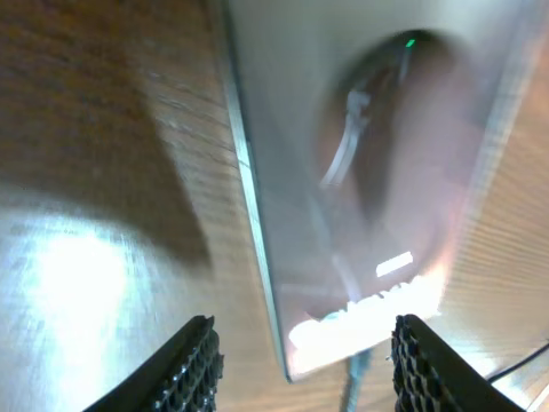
Report the depth value at the surface at 370,171. I need it in mm. Reply in plain English. -> 94 millimeters, roughly.
Work out how far the surface at 311,276 is from the camera's viewpoint. I need it in mm. Reply in plain English. -> Estimated at 113 millimeters.
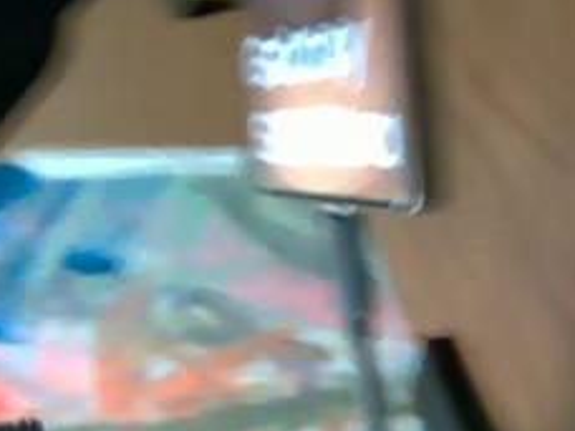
Report the depth value at the surface at 470,333. I need it in mm. Reply in plain English. -> 567 millimeters, roughly.
Work out how far the surface at 182,414 is from the camera's viewpoint. I need it in mm. Reply in plain English. -> Estimated at 1209 millimeters.
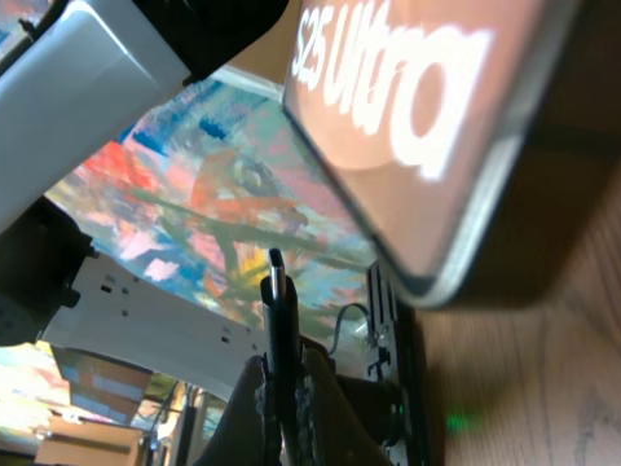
Report the depth value at the surface at 249,249. I need it in mm. Reply in plain English. -> 1235 millimeters, roughly.
Work out how far the surface at 254,97 is from the camera's viewpoint. I need it in mm. Reply in plain English. -> Estimated at 838 millimeters.
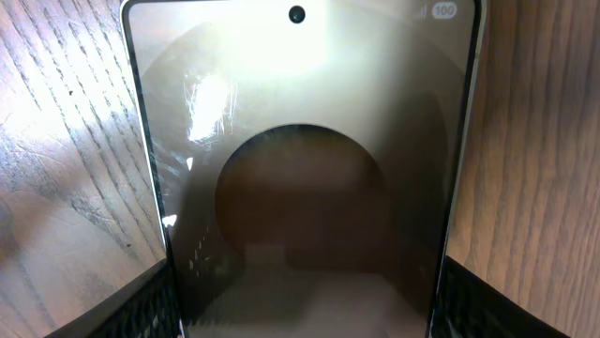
Report the depth value at the surface at 312,22. I need it in mm. Reply in plain English. -> 71 millimeters, roughly.
Work out how far the surface at 185,269 is from the camera's viewpoint. I need it in mm. Reply in plain English. -> Estimated at 89 millimeters.
